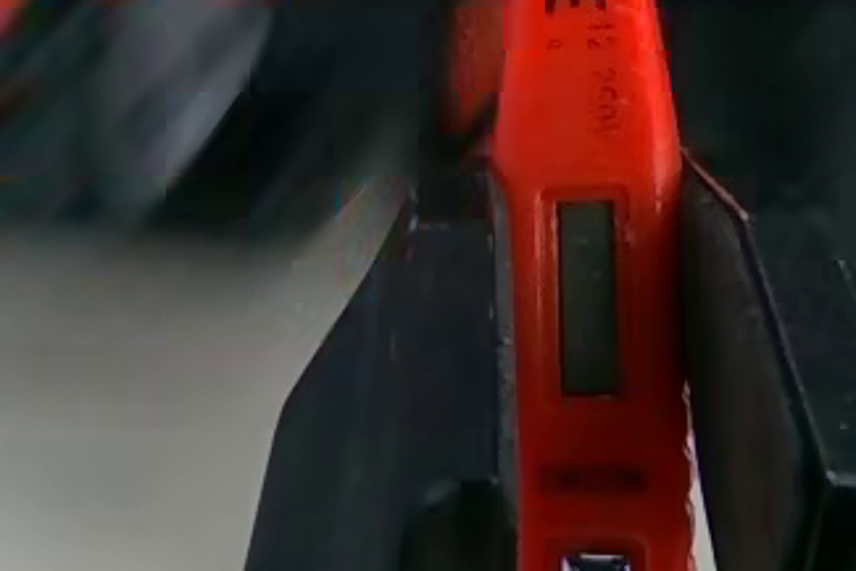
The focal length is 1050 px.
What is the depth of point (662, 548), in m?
0.09
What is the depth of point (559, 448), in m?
0.09
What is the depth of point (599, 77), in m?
0.09
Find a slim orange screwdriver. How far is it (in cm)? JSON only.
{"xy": [578, 111], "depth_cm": 9.0}
